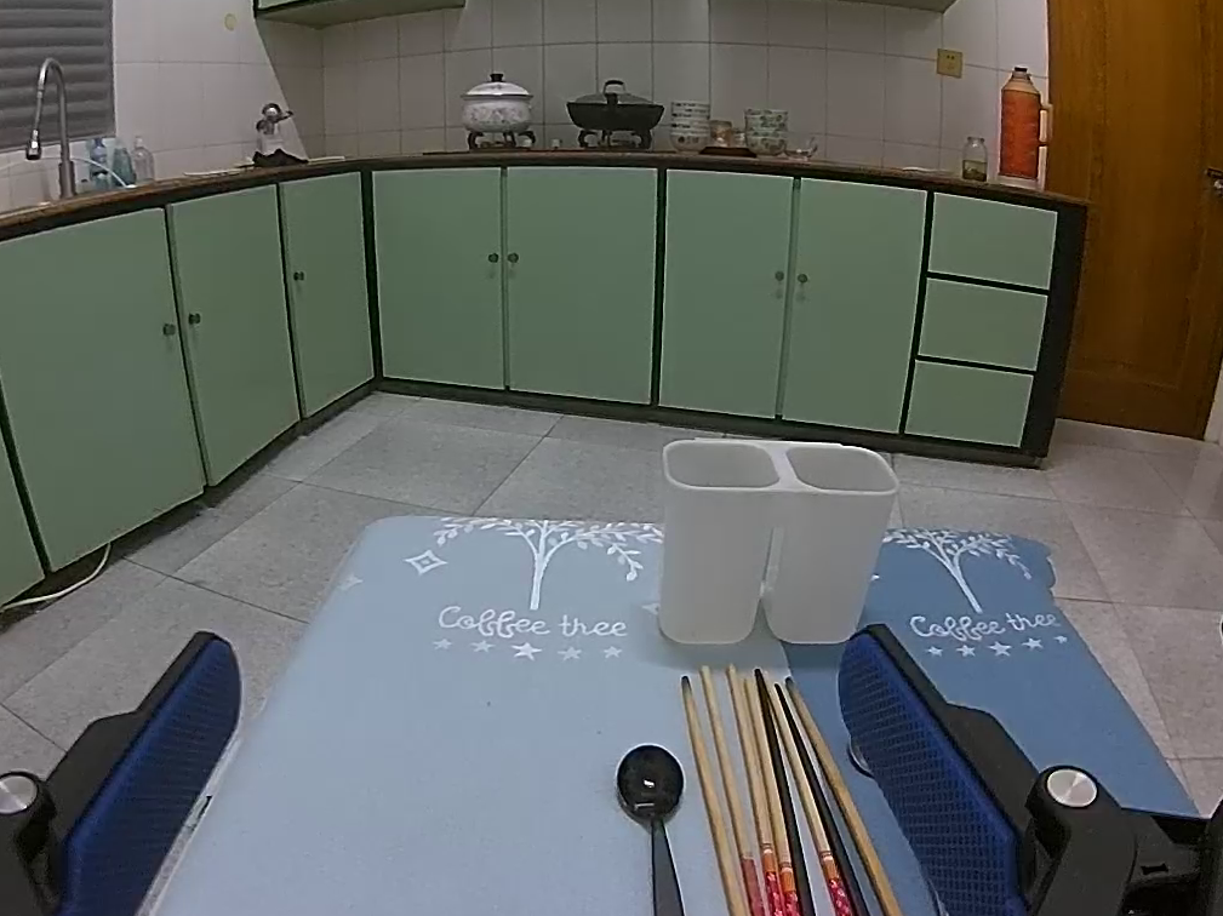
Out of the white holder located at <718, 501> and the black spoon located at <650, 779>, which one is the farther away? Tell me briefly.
The white holder.

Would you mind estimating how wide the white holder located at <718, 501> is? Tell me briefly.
That'd be about 6.7 centimetres.

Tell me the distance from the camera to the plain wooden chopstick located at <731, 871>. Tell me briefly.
That's 30.6 centimetres.

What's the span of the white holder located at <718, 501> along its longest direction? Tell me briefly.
around 13.9 centimetres

